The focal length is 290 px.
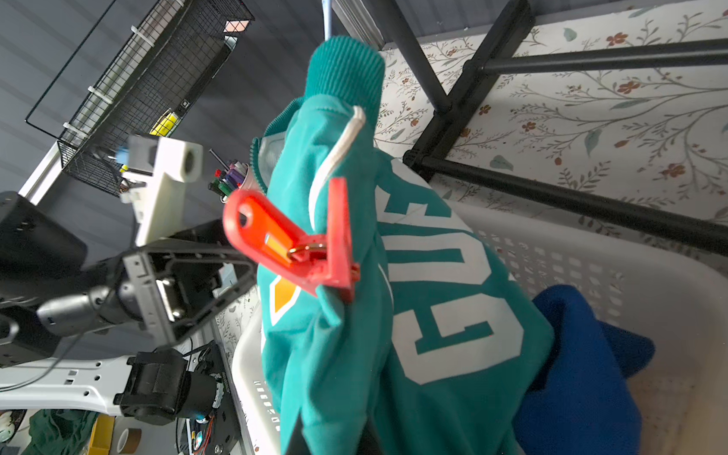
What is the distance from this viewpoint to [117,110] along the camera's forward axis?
0.493 m

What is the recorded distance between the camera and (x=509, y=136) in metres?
0.387

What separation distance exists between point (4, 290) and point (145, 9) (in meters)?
0.529

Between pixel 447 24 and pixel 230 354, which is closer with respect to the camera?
pixel 230 354

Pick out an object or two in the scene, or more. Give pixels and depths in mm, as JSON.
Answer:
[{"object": "red clothespin", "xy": [294, 244], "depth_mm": 76}]

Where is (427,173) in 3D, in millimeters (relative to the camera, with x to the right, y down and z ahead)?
(86, -72, 418)

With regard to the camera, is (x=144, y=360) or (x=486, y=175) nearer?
(x=486, y=175)

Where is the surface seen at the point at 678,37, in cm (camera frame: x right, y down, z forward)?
(31.8, -18.0, 32.4)

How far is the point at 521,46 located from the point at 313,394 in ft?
1.730

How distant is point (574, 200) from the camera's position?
10.96 inches

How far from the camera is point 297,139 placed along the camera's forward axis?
0.351ft

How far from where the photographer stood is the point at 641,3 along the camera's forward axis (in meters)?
0.372

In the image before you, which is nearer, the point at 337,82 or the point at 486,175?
the point at 337,82

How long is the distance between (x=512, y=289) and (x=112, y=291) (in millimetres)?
283

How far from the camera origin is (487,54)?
0.426m

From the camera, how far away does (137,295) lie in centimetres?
19.3

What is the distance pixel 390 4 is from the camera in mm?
315

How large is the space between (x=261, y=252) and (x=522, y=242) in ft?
0.680
